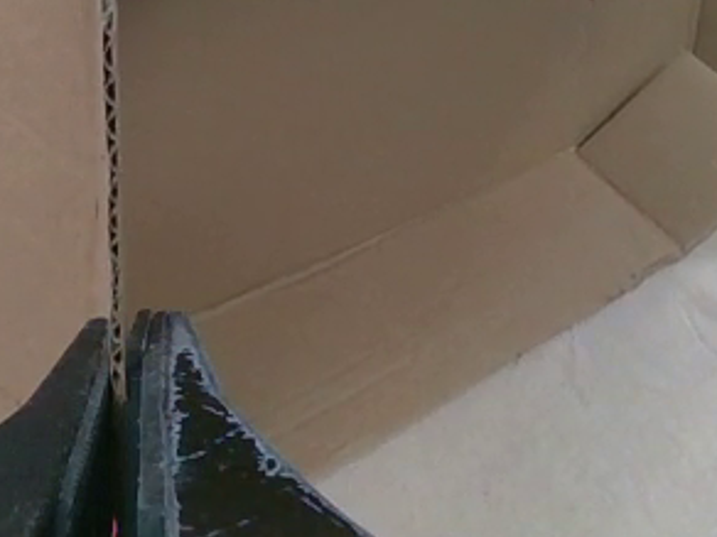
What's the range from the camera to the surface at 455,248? 36.9 centimeters.
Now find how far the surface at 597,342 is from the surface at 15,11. 25.9 centimeters.
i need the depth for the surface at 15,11 15.1 centimeters.
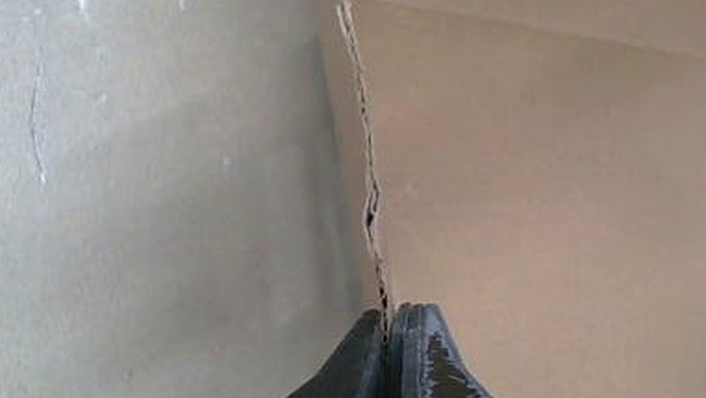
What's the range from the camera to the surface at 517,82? 31.7 centimeters.
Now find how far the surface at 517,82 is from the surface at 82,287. 17.8 centimeters.
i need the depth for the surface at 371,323 14.0 centimeters.
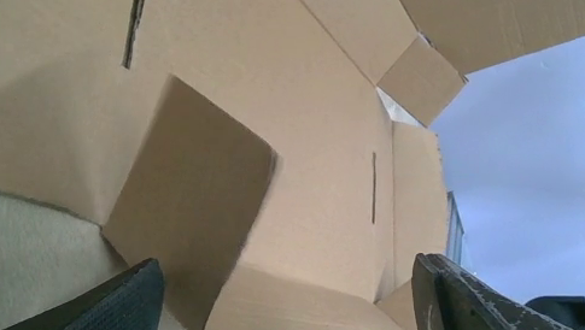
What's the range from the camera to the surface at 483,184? 76.2 centimeters.
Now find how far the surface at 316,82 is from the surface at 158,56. 14.4 centimeters.
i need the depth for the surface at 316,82 34.6 centimeters.
